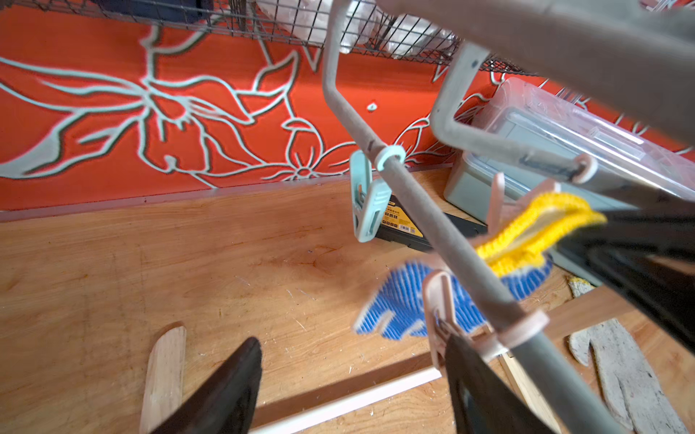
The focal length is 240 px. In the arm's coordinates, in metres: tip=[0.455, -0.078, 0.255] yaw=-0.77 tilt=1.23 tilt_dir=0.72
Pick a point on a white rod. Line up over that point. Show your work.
White rod: at (338, 407)
Where the gripper would land: (302, 413)
Error right in the picture ≈ 0.040 m
Error up in the picture ≈ 0.005 m
Picture right, in the arm's axes = (cos(yaw), sin(yaw)) = (cos(-0.77), sin(-0.77)) = (0.718, -0.696)
Picture up, in the arm's axes = (-sin(yaw), cos(yaw)) = (0.696, 0.718)
Move = error right · picture right + error up · picture up = 0.040 · (0.718, -0.696) + 0.005 · (0.696, 0.718) = (0.032, -0.024) m
Target = tip + move = (0.455, -0.078) + (0.032, -0.024) = (0.487, -0.102) m
Distance to move = √(0.032² + (-0.024)²) = 0.040 m
Lined up before the move (within 0.02 m)? 0.040 ≥ 0.02, so no
